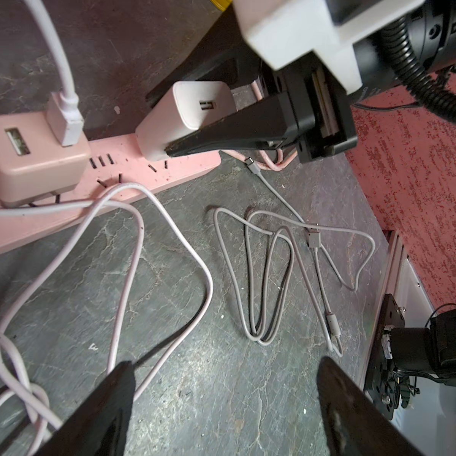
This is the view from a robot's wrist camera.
### As seen in this image, should the gripper go up or down to move away from the white charger block at (196, 103)?
Down.

### If the gripper wants to steer clear of the plug at (29, 167), which way should it move laterally?
Right.

### In the image, which vertical direction moves the gripper toward the plug at (29, 167)?
Up.

### The white charger block at (196, 103) to the right of fingertips?
No.

